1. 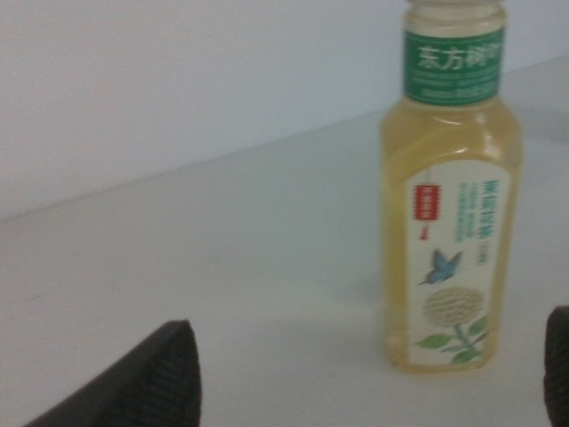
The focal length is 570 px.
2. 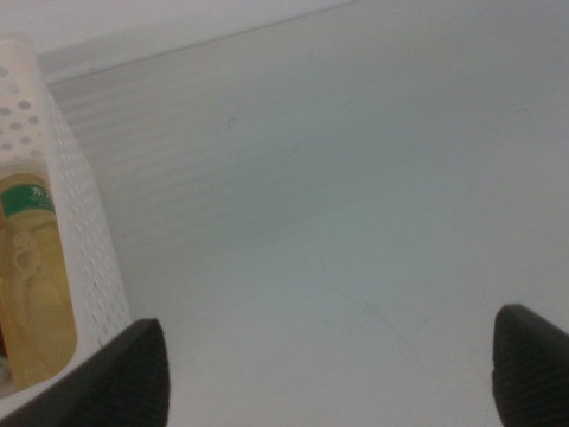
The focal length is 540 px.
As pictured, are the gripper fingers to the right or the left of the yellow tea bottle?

Right.

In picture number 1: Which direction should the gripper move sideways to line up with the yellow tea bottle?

Right.

